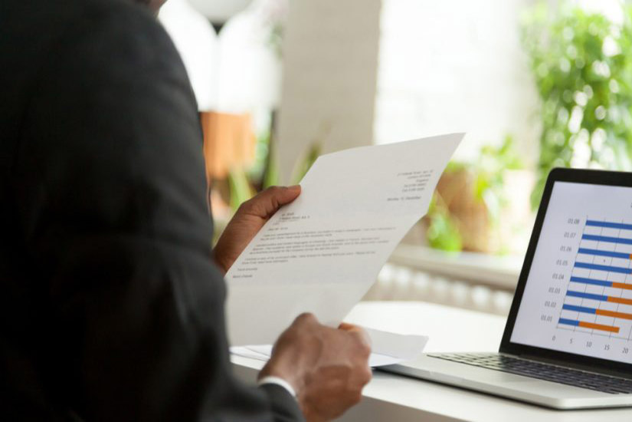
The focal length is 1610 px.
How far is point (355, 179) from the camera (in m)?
1.619
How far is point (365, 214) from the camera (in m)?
1.561
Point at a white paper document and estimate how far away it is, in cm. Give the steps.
Pixel: (332, 237)
Opposite edges: (228, 334), (460, 133)
Apparent span = √((460 - 228)² + (334 - 133)²) = 307 px
Actual span ≈ 30.0 cm
Distance = focal length × actual span / apparent span = 1610 × 30.0 / 307 = 157.3 cm
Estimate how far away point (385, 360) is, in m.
1.710
